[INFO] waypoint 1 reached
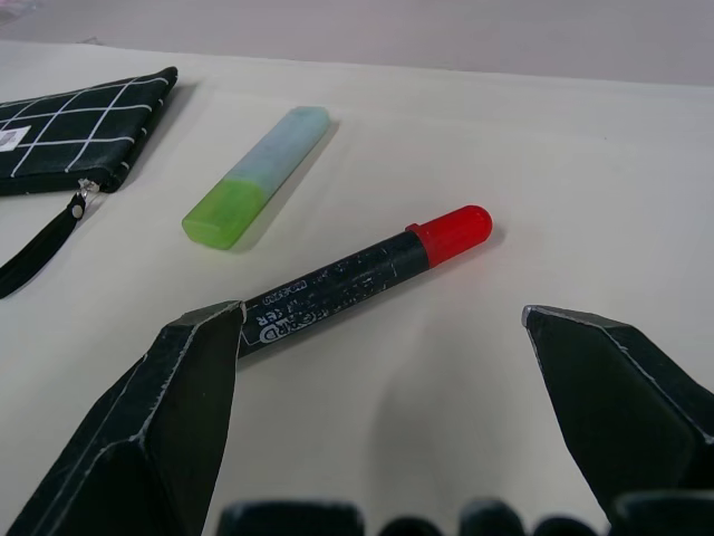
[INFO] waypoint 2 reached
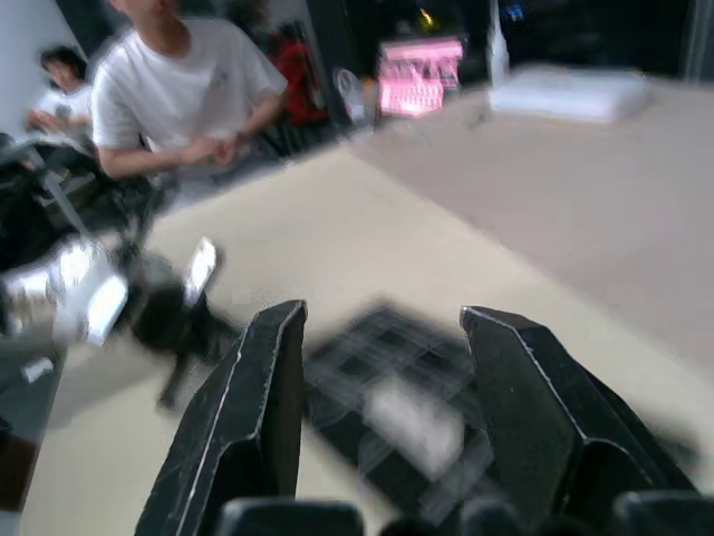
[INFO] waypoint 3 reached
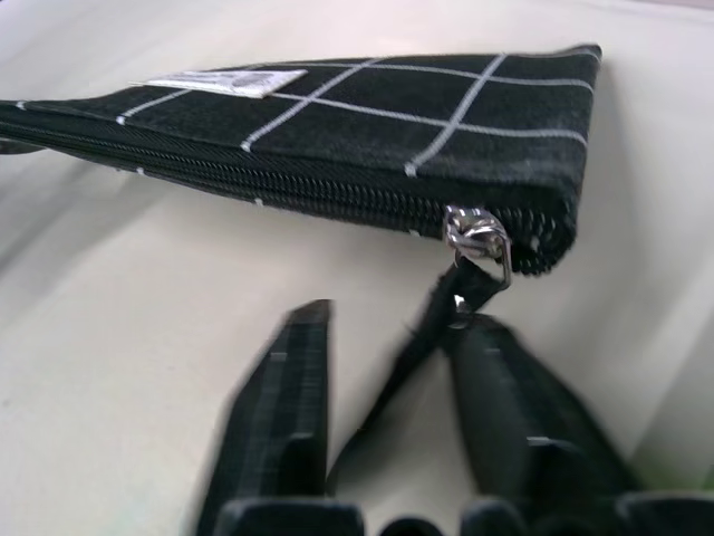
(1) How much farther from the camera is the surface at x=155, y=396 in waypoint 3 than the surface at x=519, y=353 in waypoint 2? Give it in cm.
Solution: 7.6 centimetres
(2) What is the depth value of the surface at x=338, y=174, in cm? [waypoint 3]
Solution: Approximately 10.0 centimetres
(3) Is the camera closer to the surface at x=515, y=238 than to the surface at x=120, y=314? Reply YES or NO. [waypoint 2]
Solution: NO
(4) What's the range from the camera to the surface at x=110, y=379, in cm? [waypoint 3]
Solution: Approximately 16.1 centimetres
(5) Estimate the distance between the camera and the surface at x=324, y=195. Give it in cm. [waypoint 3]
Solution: Approximately 10.4 centimetres
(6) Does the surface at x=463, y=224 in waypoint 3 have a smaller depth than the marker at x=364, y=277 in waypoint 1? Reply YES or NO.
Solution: YES
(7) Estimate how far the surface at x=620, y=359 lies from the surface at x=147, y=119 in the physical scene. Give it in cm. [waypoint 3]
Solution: Approximately 15.3 centimetres
